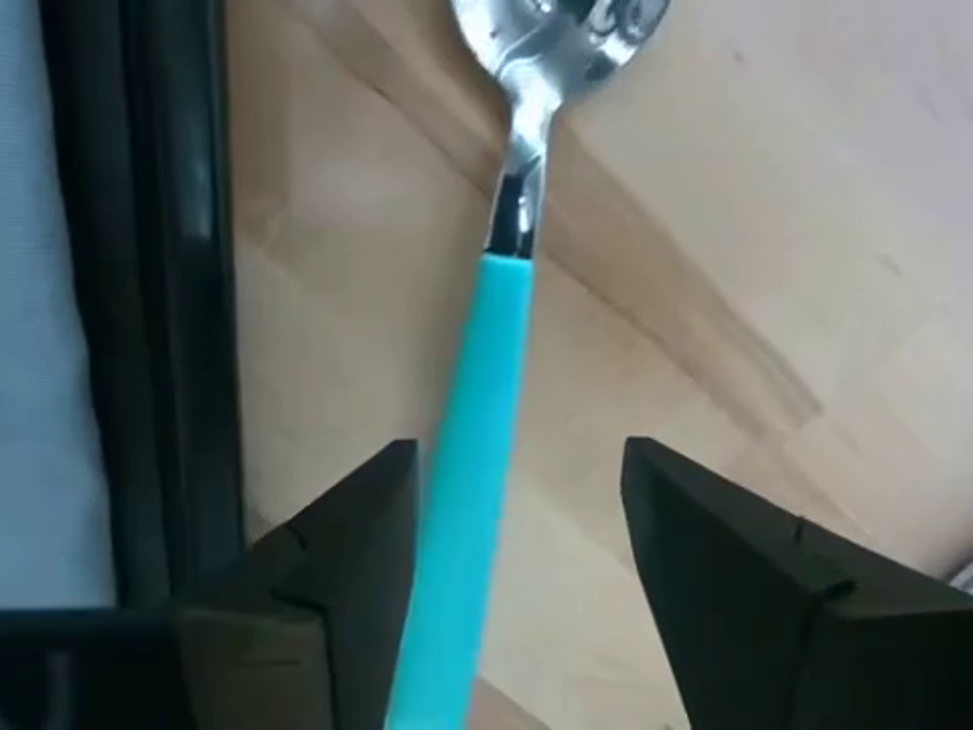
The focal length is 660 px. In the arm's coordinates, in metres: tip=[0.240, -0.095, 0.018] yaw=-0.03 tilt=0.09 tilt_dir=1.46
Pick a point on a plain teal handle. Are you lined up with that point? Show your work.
Plain teal handle: at (465, 479)
Spot straight below the gripper: (524, 411)
Offset right in the image ≈ -0.013 m
Offset up in the image ≈ -0.008 m
Image right, in the arm's axes = (cos(yaw), sin(yaw)) = (cos(-0.03), sin(-0.03)) = (1.000, -0.030)
Image up, in the arm's axes = (-sin(yaw), cos(yaw)) = (0.030, 1.000)
Move = offset right × image right + offset up × image up = -0.013 × (1.000, -0.030) + (-0.008) × (0.030, 1.000) = (-0.013, -0.008) m
Goal = tip + move = (0.240, -0.095) + (-0.013, -0.008) = (0.227, -0.103) m
Length of the move = √((-0.013)² + (-0.008)²) = 0.015 m
Lined up (within 0.02 m)? 0.015 < 0.02, so yes
